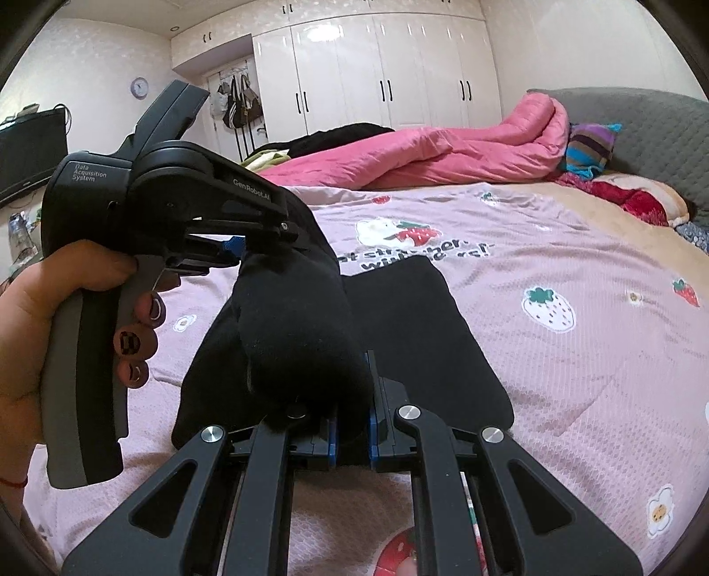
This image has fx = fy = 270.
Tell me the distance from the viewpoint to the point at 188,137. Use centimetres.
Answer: Approximately 237.9 cm
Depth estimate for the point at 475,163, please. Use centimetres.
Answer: Approximately 85.4 cm
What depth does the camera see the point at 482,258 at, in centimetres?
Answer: Approximately 33.5 cm
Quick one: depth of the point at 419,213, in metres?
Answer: Approximately 0.540 m
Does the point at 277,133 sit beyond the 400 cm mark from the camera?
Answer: Nope
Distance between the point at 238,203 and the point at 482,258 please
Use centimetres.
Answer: Approximately 32.1 cm
